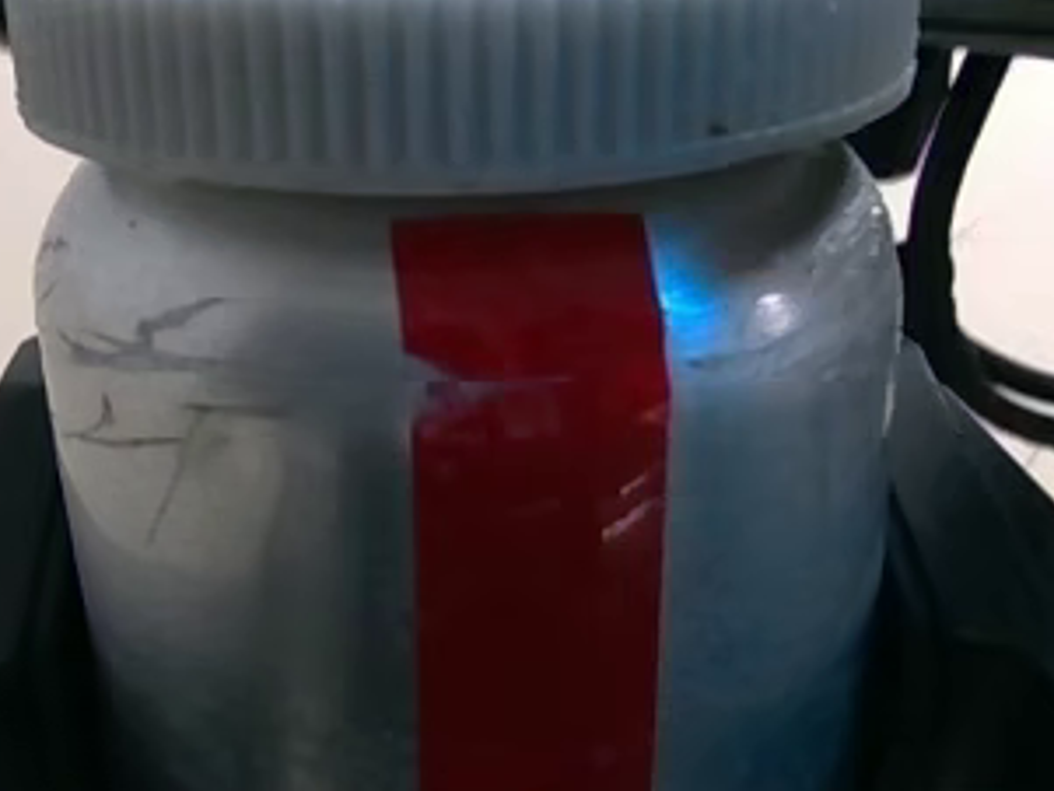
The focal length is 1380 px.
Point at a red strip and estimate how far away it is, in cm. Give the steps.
Pixel: (541, 428)
Edge pixels: (414, 552), (659, 541)
Span in pixels = sqrt((659 - 414)^2 + (552 - 541)^2) = 245 px
Actual span: about 1.3 cm
Depth = focal length * actual span / span in pixels = 1380 * 1.3 / 245 = 7.3 cm
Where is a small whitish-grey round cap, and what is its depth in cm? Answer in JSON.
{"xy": [481, 33], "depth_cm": 6.7}
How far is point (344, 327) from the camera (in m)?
0.071
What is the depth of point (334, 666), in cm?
7.6
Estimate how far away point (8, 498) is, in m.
0.092
